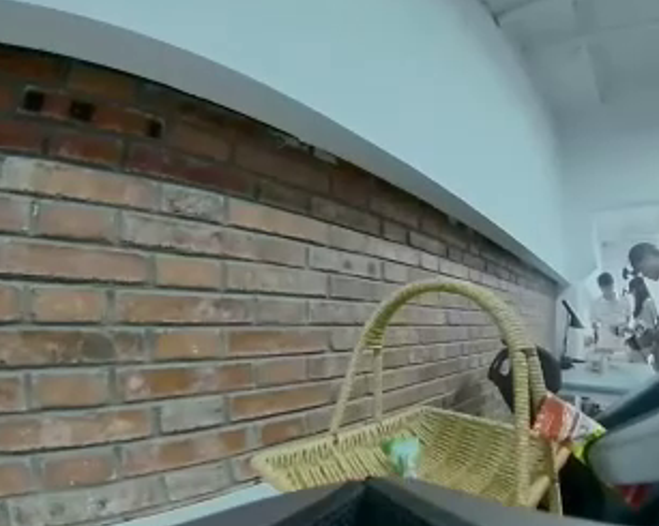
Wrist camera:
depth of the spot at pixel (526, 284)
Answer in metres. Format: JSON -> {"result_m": 1.851}
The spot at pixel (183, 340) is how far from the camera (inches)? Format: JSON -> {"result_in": 19.7}
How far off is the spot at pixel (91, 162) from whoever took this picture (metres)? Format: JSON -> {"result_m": 0.441}
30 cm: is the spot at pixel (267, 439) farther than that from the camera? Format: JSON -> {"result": true}
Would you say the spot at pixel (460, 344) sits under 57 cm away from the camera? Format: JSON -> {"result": false}
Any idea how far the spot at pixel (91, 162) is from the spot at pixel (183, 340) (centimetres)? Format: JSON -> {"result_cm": 31.2}
